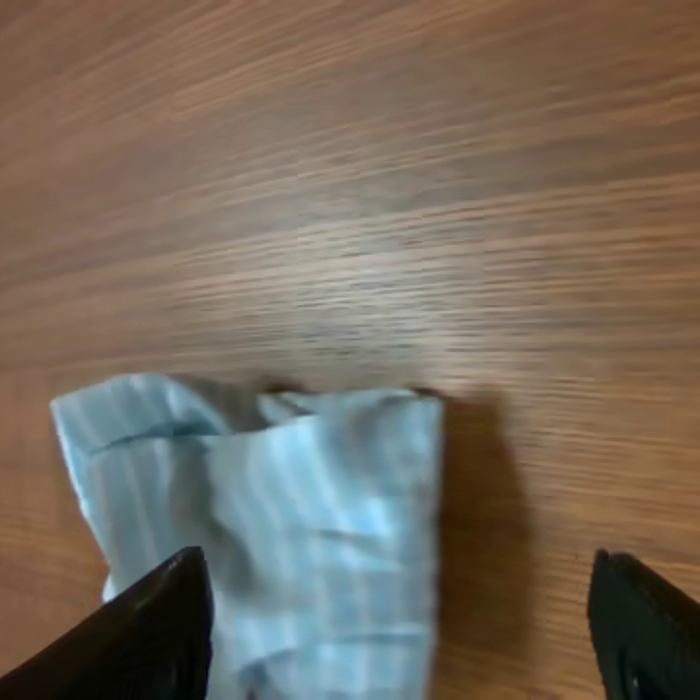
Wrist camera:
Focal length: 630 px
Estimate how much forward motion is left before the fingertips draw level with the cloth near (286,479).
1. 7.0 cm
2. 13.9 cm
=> 1. 7.0 cm
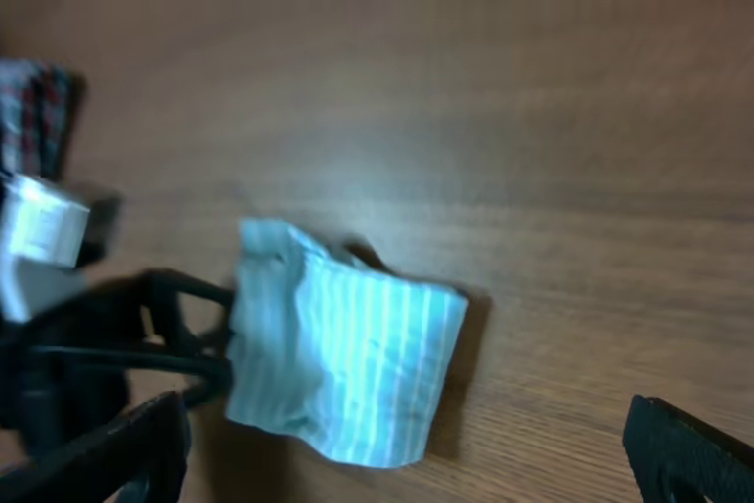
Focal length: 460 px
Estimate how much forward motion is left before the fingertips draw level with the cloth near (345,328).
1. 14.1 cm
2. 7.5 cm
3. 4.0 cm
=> 1. 14.1 cm
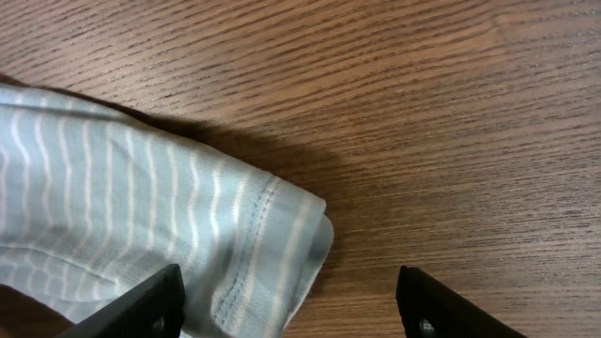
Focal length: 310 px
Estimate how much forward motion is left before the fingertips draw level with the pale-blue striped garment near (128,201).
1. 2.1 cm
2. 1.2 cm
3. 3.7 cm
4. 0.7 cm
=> 3. 3.7 cm
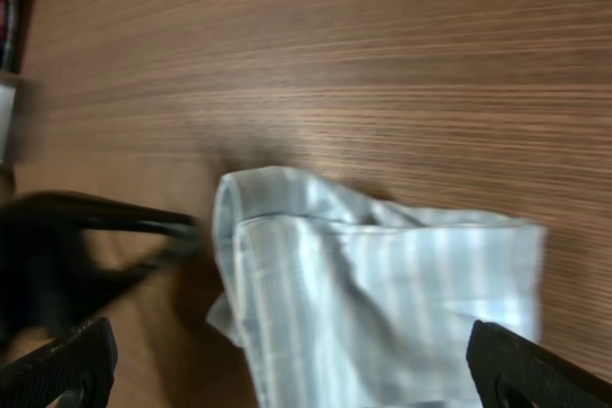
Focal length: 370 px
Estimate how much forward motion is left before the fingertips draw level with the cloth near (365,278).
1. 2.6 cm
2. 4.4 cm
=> 2. 4.4 cm
